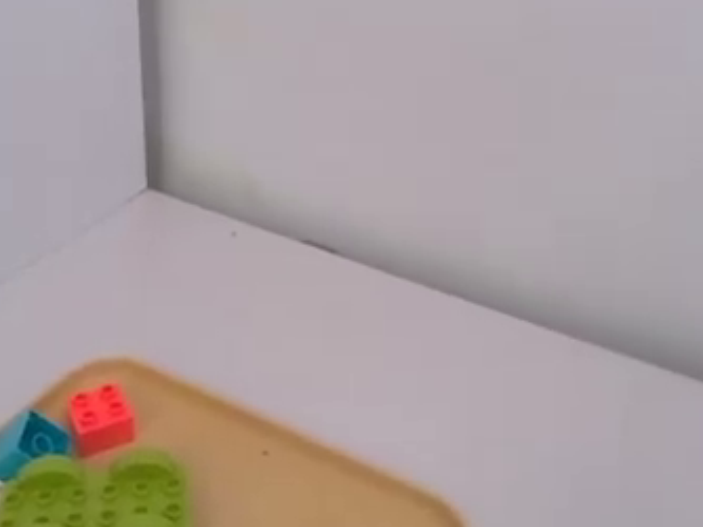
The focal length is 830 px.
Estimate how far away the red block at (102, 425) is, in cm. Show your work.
True size ≈ 3.5 cm
Opposite edges: (94, 389), (108, 447)
Size in the image = √((108 − 94)² + (447 − 389)²) = 60 px
Distance from the camera = focal length × true size ÷ size in the image = 830 × 3.5 ÷ 60 = 48.4 cm
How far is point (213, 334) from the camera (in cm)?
58.5
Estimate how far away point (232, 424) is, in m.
0.50
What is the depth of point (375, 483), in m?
0.47
